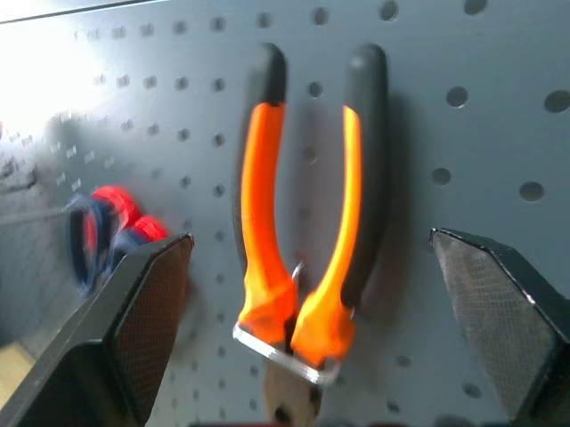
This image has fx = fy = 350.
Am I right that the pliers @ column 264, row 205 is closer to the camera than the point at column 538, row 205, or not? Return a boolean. false
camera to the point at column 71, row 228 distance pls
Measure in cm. approximately 22.9 centimeters
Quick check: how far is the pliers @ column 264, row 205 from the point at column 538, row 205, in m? approximately 0.091 meters
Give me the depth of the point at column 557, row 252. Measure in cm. approximately 10.6 centimeters
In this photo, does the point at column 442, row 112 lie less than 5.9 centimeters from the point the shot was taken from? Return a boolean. false
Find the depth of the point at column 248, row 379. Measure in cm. approximately 19.6 centimeters
